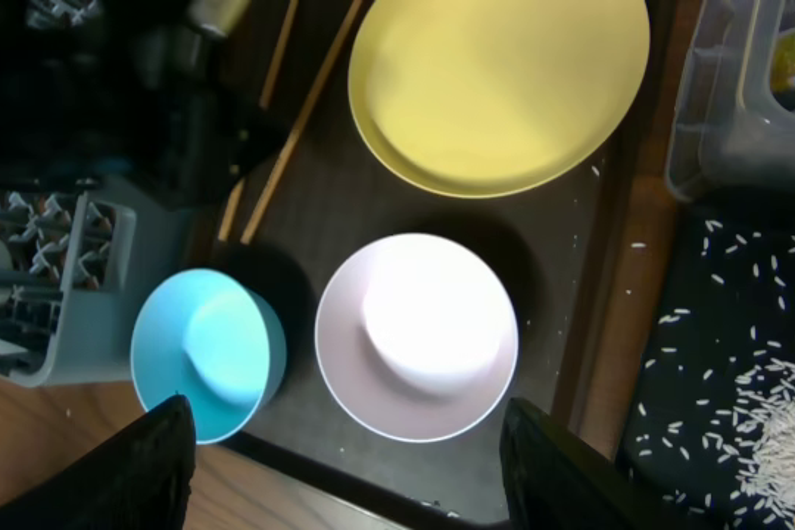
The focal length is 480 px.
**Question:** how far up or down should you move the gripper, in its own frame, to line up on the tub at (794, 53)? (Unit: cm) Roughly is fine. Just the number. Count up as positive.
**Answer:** 7

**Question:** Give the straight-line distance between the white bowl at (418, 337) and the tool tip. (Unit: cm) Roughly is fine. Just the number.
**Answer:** 23

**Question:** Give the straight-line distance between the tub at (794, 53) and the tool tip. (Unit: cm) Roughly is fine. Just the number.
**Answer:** 30

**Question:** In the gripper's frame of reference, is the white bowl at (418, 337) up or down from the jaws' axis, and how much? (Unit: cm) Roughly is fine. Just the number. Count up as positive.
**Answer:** -10

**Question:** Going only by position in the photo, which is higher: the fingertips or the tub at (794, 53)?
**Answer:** the tub at (794, 53)

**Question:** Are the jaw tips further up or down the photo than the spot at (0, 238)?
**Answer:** down

